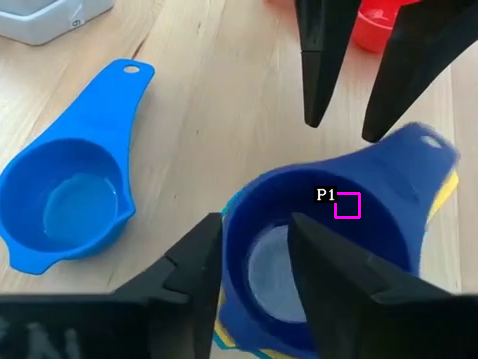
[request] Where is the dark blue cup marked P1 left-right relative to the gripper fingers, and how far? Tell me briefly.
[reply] Close to 4.7cm right.
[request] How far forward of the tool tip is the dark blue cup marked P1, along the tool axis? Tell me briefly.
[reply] Around 4.3cm forward.
